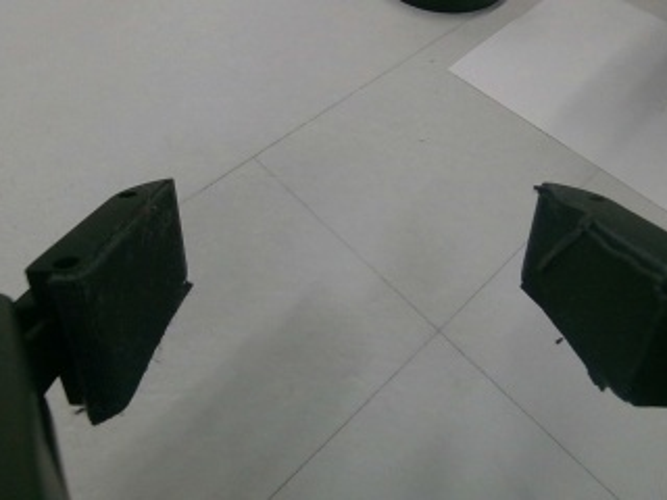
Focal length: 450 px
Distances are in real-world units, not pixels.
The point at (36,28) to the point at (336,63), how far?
13.8 cm.
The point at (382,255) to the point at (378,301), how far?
1.7 cm.
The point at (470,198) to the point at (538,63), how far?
8.7 cm.
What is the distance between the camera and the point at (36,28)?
20.2 cm.
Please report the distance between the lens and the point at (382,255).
15.2 cm.
